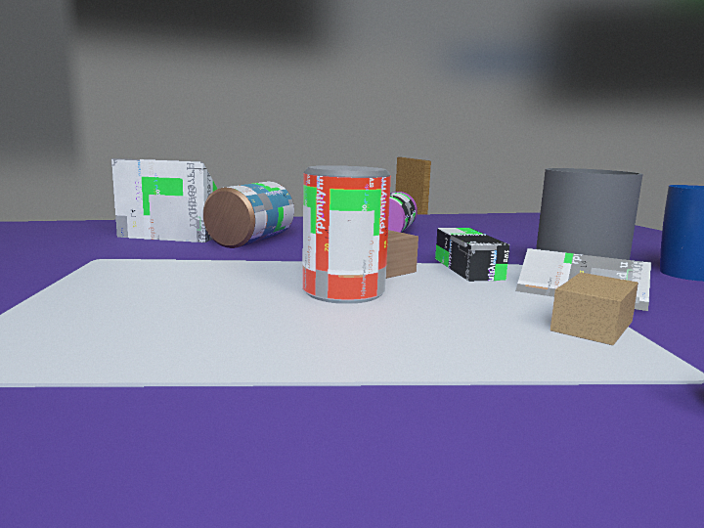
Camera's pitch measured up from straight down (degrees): 76 deg
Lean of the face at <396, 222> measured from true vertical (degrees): 0 deg
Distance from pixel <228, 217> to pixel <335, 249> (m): 0.25 meters
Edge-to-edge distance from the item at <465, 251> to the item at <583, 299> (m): 0.10 meters
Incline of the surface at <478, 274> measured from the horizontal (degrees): 90 deg
